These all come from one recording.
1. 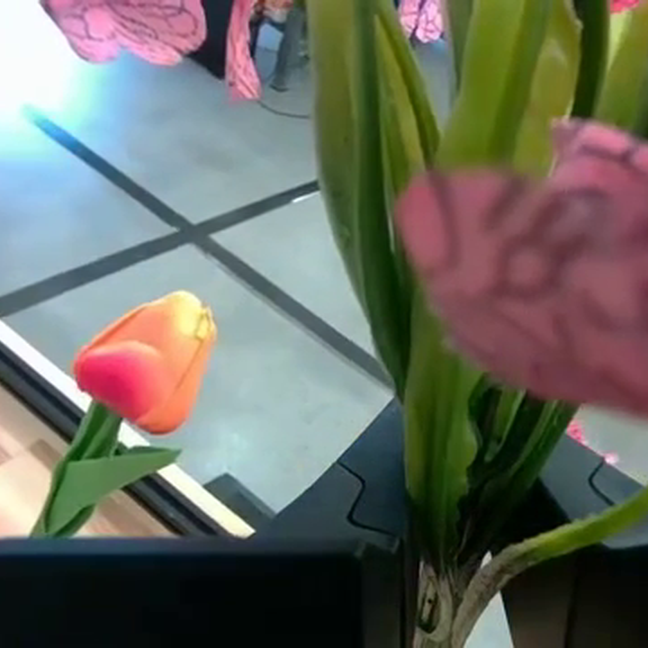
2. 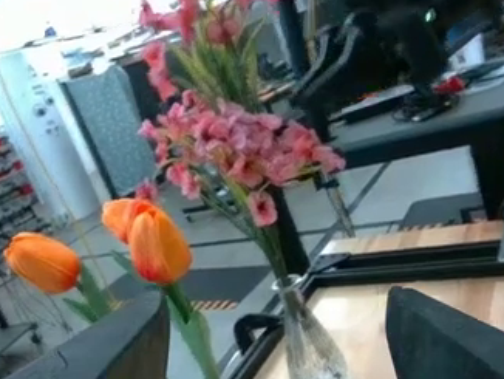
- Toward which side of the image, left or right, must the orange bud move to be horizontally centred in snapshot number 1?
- Right.
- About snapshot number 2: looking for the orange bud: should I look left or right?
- Left.
